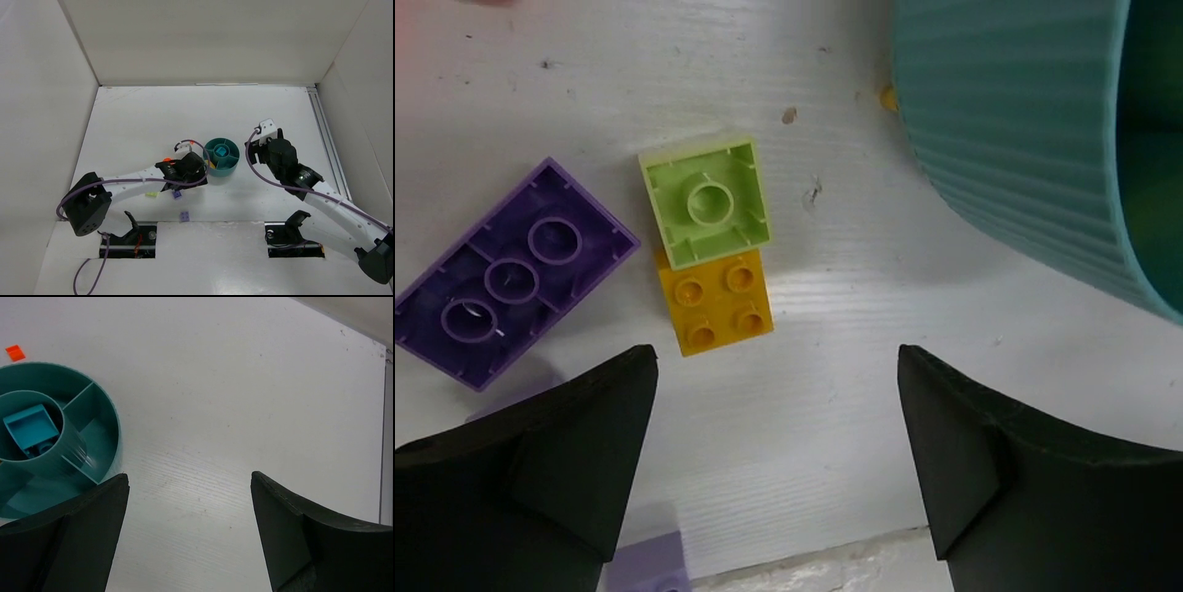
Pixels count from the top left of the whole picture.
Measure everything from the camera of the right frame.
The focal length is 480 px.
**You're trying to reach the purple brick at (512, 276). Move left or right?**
left

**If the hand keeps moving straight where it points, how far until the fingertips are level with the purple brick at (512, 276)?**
0.6 cm

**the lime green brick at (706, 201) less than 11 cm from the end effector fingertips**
yes

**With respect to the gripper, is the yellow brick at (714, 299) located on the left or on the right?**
left

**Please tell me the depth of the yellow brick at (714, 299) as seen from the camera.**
15.2 cm

